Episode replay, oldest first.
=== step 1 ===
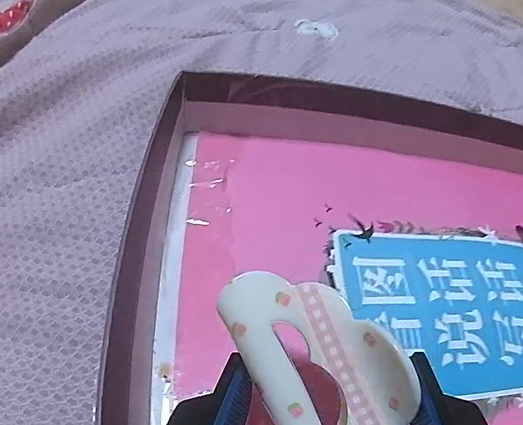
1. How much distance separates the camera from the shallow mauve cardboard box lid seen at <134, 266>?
The distance from the camera to the shallow mauve cardboard box lid seen at <134, 266> is 14.2 centimeters.
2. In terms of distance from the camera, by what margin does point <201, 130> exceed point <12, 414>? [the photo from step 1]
Measured from the camera, point <201, 130> sits behind point <12, 414> by 9.8 centimeters.
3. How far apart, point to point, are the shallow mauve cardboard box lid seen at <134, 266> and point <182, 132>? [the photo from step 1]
The shallow mauve cardboard box lid seen at <134, 266> and point <182, 132> sit about 9.6 centimeters from each other.
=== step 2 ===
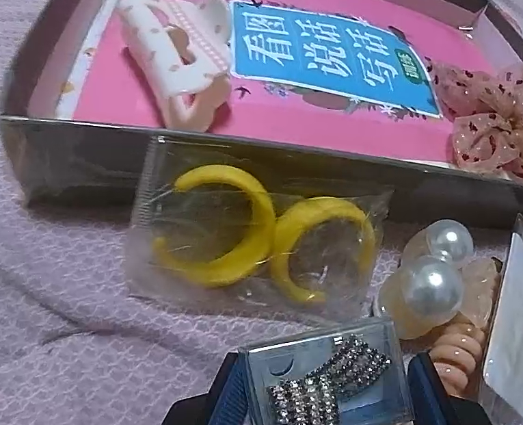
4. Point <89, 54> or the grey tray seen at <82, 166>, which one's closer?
The nearer to the camera, of the grey tray seen at <82, 166> and point <89, 54>, is the grey tray seen at <82, 166>.
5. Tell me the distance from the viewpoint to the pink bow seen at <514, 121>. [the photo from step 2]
By my estimate, the pink bow seen at <514, 121> is 20.6 centimeters from the camera.
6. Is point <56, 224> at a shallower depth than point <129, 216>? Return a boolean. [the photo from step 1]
false
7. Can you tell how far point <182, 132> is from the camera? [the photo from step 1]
The depth of point <182, 132> is 21.7 centimeters.
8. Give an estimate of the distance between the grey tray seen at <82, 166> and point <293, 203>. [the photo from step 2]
Measured point to point, the grey tray seen at <82, 166> and point <293, 203> are 6.7 centimeters apart.
